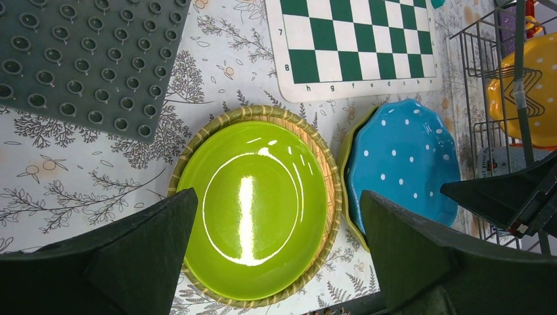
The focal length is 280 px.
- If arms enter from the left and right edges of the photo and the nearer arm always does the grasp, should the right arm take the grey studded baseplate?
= no
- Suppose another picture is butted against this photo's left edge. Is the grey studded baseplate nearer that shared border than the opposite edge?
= yes
